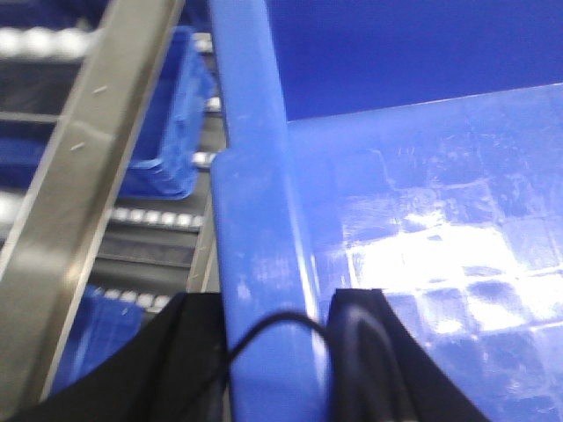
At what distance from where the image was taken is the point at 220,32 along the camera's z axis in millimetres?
105

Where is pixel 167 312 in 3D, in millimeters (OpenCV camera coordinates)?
(-23, 26, 97)

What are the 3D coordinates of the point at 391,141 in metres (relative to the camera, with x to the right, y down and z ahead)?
(0.080, -0.034, 0.289)

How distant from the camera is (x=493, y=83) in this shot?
1.005ft

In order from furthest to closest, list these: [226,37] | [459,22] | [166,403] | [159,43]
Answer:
1. [159,43]
2. [459,22]
3. [226,37]
4. [166,403]

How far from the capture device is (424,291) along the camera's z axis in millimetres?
264

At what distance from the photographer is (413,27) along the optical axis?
10.35 inches

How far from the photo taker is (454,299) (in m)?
0.260

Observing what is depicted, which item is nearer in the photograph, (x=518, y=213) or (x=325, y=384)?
(x=325, y=384)

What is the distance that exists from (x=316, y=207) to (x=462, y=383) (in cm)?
13.5

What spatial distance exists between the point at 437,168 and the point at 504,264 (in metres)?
0.071

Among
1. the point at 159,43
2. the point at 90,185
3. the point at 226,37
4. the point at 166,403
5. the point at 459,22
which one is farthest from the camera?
the point at 159,43

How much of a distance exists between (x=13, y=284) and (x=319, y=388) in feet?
0.860

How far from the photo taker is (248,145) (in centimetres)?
9.4

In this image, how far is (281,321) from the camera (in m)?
0.099

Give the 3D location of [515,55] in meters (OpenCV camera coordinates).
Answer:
(0.162, -0.091, 0.292)

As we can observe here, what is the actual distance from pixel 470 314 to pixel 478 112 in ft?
0.456

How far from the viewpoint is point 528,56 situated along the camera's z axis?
292 mm

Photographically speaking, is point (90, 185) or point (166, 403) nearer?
point (166, 403)

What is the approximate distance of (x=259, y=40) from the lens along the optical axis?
0.104 m

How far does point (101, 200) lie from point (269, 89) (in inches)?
12.74

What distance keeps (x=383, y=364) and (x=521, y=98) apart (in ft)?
0.960

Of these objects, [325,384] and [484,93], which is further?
[484,93]
